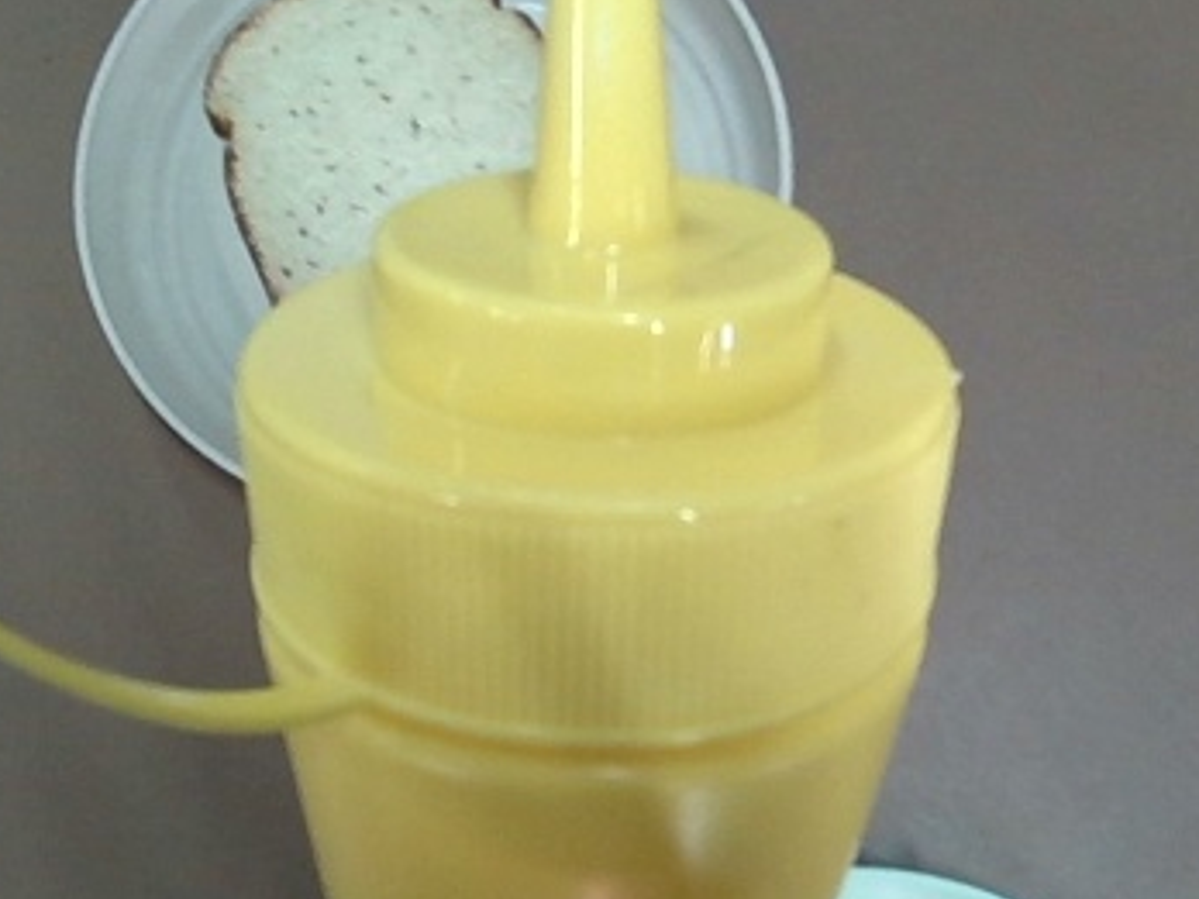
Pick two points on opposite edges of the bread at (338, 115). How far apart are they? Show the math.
Physical size ≈ 9.4 cm
Opposite edges: (228, 178), (515, 14)
Size in the image = √((515 - 228)² + (178 - 14)²) = 331 px
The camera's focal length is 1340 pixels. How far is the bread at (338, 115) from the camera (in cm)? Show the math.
Depth = focal length × physical size / size in the image = 1340 × 9.4 / 331 = 38.1 cm
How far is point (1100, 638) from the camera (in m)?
0.375
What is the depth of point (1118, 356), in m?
0.386
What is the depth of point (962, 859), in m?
0.368
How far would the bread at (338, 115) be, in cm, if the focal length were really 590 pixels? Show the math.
Depth = focal length × physical size / size in the image = 590 × 9.4 / 331 = 16.8 cm
